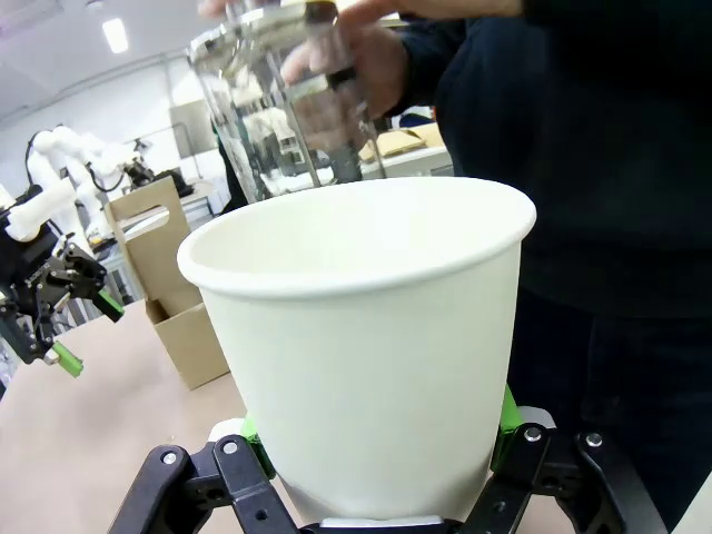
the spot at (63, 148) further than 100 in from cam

no

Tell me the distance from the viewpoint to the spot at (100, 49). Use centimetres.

approx. 351.8 cm

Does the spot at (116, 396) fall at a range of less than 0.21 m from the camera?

no

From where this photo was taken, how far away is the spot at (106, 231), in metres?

approx. 2.367 m

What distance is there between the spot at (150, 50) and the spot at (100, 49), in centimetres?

approx. 102.3 cm

